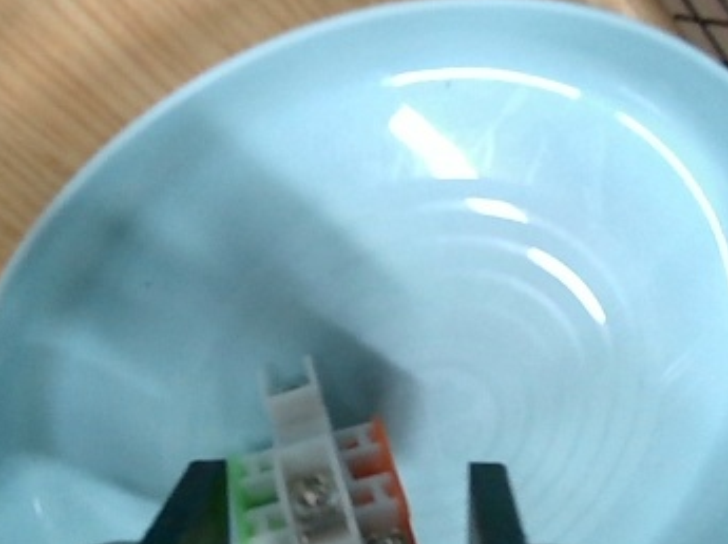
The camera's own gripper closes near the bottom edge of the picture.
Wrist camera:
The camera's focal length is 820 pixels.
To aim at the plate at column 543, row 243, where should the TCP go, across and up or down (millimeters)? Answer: Right: 40mm; up: 58mm.
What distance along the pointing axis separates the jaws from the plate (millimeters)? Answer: 9mm.
